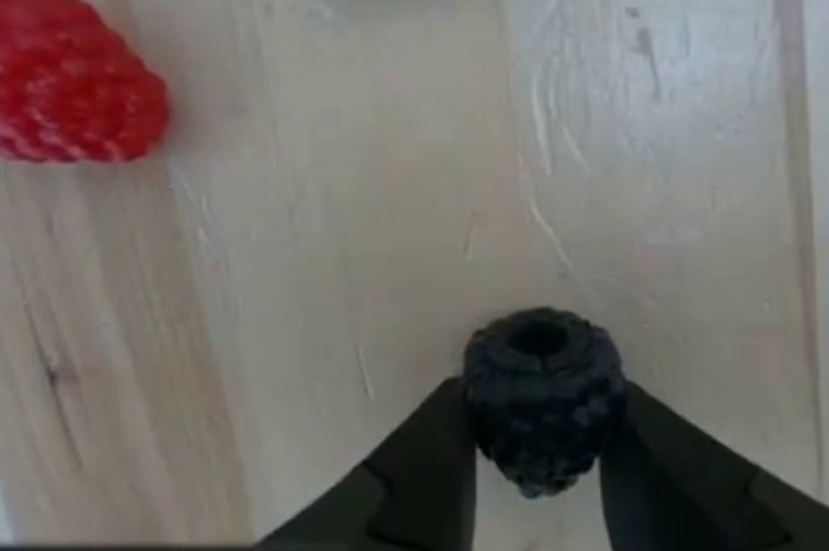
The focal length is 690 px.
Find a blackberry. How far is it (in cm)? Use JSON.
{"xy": [541, 398], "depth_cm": 8.5}
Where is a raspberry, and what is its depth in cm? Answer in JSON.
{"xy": [41, 67], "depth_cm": 8.0}
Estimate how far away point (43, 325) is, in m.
0.101
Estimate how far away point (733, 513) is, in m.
0.064
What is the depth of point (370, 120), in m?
0.096
